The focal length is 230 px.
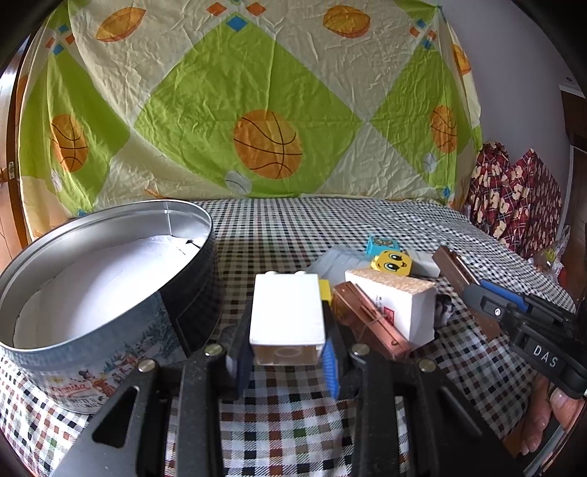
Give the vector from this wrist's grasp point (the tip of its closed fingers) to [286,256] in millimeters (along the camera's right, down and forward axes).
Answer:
(0, -28, 153)

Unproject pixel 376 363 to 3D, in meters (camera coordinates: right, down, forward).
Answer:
(0.032, 0.041, 0.069)

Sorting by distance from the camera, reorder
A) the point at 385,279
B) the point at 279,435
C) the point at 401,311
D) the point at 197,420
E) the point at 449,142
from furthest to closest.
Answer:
the point at 449,142 → the point at 385,279 → the point at 401,311 → the point at 279,435 → the point at 197,420

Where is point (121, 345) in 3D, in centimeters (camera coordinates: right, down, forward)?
(-8.3, 4.7, 8.2)

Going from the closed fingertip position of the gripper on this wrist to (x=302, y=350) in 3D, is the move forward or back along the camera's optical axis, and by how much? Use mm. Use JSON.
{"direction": "back", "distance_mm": 42}

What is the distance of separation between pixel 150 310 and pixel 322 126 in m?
0.497

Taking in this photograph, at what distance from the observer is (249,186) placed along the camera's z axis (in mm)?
502

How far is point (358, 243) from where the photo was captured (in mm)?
332

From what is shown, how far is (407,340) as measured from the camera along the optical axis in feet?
0.371

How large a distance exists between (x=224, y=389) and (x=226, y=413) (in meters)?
0.062

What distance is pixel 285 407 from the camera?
112 mm

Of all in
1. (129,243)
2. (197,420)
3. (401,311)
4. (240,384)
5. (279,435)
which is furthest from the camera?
(129,243)

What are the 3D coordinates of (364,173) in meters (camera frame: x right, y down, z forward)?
(0.199, -0.200, 0.532)

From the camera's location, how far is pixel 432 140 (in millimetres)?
512

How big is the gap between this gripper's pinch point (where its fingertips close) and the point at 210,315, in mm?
64

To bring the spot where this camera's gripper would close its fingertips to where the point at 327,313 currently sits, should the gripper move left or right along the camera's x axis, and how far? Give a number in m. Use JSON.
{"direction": "right", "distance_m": 0.019}

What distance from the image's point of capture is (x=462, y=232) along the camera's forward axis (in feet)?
1.340

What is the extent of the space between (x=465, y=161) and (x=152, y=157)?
0.988m

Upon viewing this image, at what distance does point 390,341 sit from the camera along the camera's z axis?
0.113 metres

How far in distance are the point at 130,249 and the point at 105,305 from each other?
0.119 m

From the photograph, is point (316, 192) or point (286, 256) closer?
point (286, 256)

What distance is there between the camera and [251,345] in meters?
0.088

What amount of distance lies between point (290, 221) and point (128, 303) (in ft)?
0.973

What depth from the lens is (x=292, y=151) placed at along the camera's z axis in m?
0.467

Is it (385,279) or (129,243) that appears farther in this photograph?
(129,243)

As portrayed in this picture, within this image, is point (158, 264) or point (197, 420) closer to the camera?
point (197, 420)

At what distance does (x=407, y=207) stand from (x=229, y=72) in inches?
21.31
